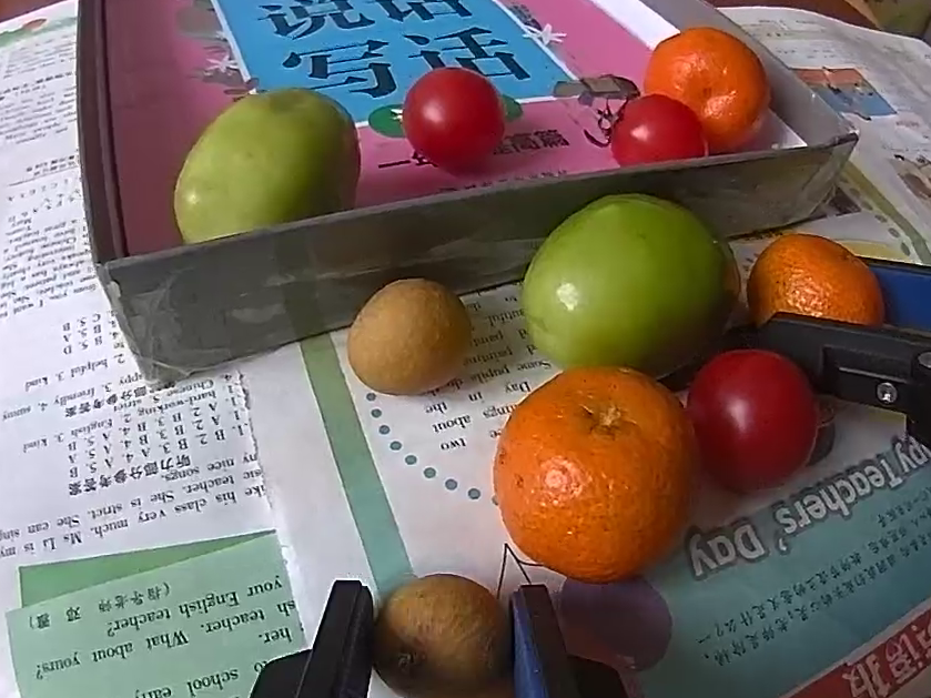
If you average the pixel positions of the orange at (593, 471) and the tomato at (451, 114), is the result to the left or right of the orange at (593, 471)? left
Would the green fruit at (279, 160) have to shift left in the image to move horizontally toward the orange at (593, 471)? no
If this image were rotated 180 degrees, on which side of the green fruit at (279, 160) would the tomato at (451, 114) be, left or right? left
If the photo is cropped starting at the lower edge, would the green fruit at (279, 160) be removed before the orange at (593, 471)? no
